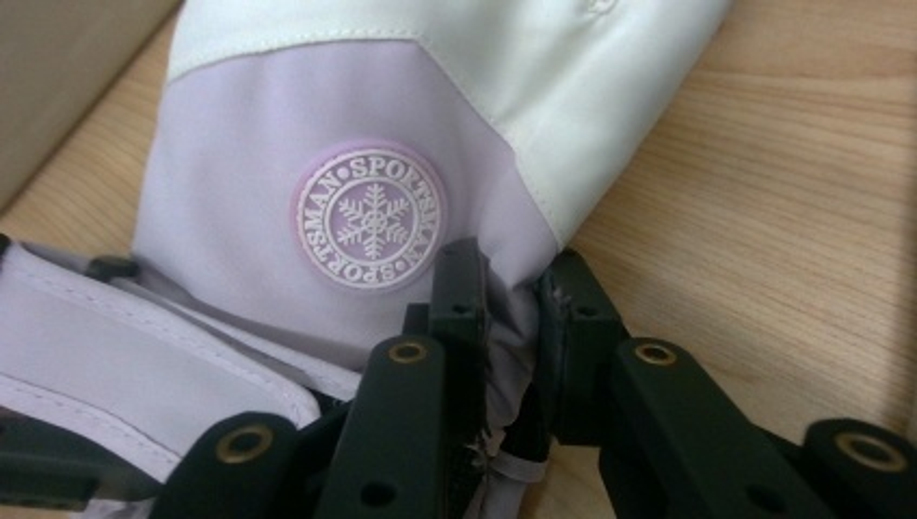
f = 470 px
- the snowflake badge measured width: 2.7cm
